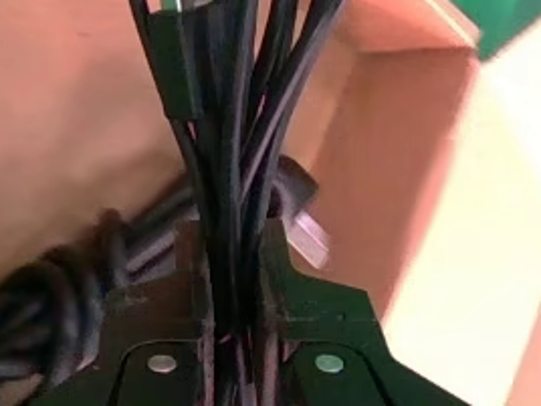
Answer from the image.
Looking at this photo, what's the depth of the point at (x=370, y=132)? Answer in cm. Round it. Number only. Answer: 32
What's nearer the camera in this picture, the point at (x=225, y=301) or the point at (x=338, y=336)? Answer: point at (x=338, y=336)
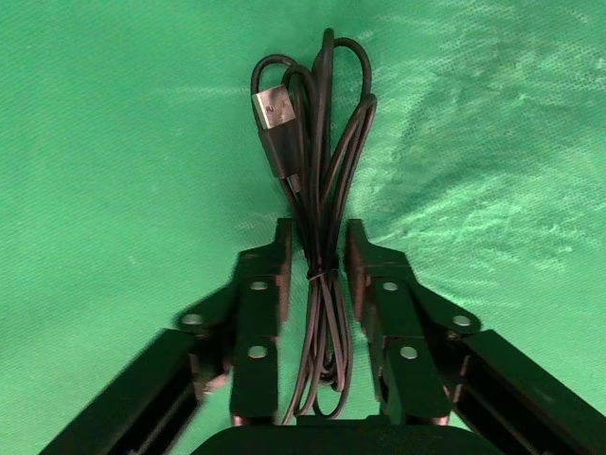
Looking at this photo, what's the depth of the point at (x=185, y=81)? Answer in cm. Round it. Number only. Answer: 16
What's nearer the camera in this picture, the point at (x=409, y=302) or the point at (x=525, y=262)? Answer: point at (x=409, y=302)
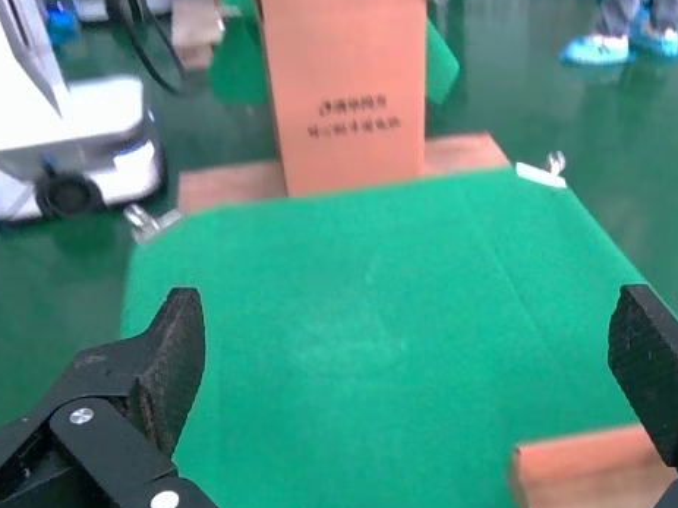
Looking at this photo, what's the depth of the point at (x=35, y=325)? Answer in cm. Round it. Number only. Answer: 172
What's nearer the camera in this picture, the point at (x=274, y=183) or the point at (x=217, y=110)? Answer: point at (x=274, y=183)
